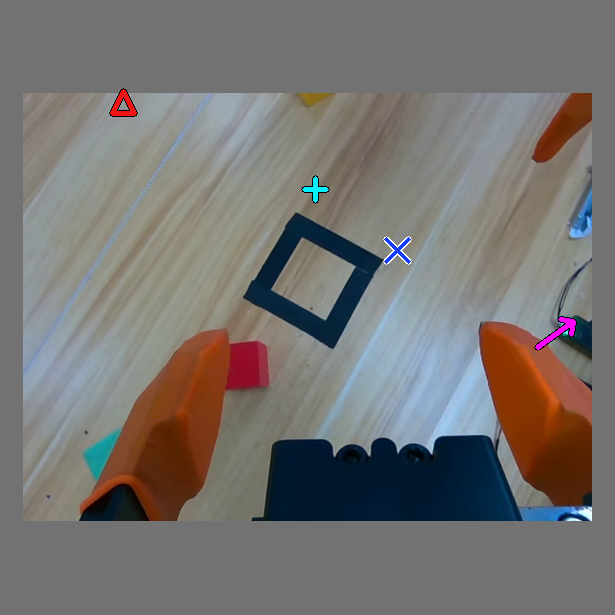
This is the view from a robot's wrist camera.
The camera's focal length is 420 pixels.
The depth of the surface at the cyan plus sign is 439 mm.
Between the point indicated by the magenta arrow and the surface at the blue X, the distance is 177 mm.
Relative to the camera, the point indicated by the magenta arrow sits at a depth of 377 mm.
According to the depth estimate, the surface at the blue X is 418 mm from the camera.
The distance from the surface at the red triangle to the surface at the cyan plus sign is 241 mm.
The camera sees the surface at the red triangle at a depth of 481 mm.
